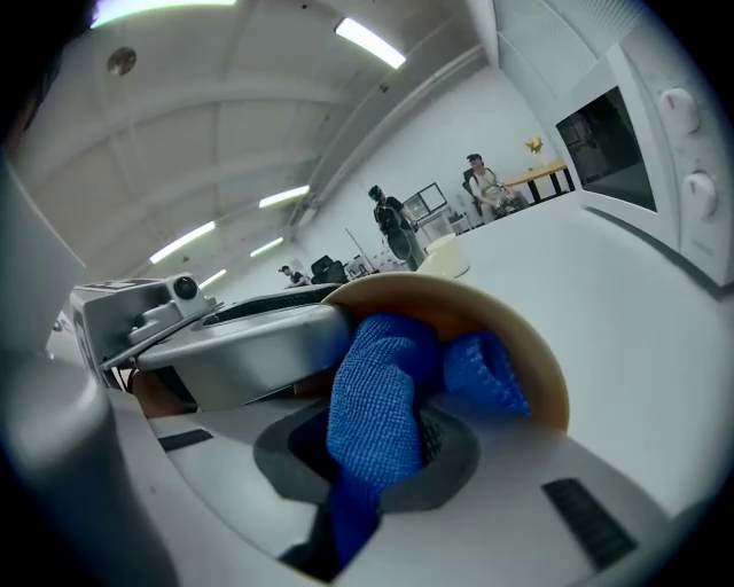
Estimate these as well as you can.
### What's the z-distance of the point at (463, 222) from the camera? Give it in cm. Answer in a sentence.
The z-distance from the camera to the point at (463, 222) is 277.6 cm.

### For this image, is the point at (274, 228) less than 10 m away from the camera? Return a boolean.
true

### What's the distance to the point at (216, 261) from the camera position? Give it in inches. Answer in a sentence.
The depth of the point at (216, 261) is 166.4 in.

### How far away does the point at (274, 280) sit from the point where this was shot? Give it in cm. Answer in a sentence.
The estimated depth of the point at (274, 280) from the camera is 539.3 cm.

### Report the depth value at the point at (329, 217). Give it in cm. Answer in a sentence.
From the lens, the point at (329, 217) is about 498.9 cm away.

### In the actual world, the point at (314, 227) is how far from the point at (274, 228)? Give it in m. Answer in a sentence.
Going straight from the point at (314, 227) to the point at (274, 228) covers 1.362 m.

